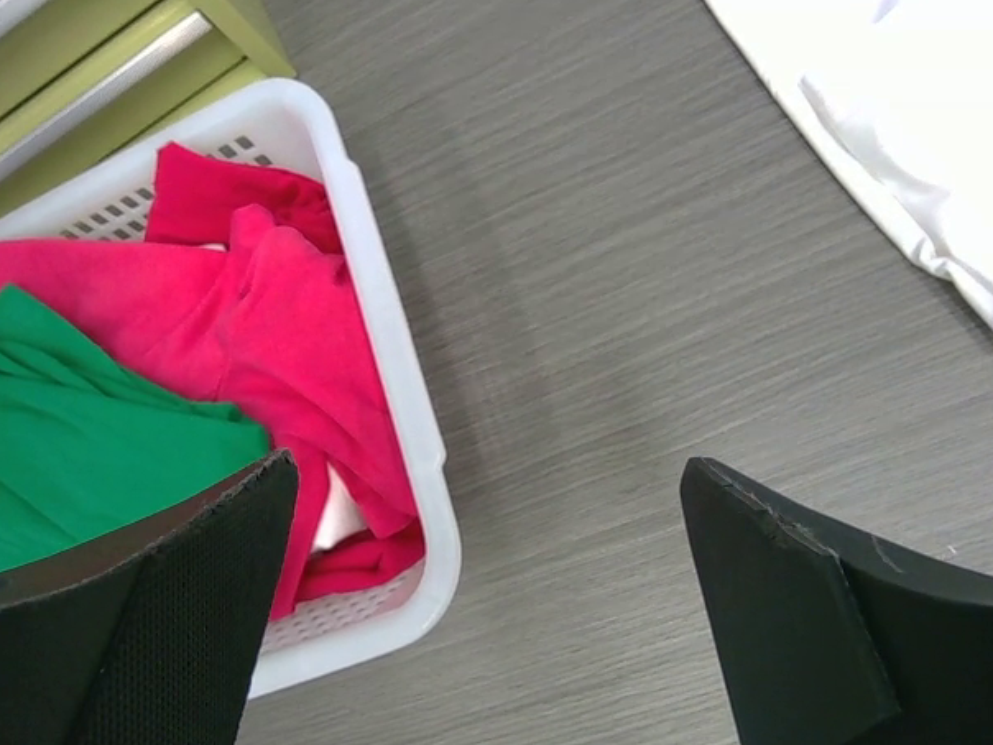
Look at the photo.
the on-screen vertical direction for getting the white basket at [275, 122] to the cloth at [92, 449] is down
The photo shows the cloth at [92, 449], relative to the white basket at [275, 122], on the left.
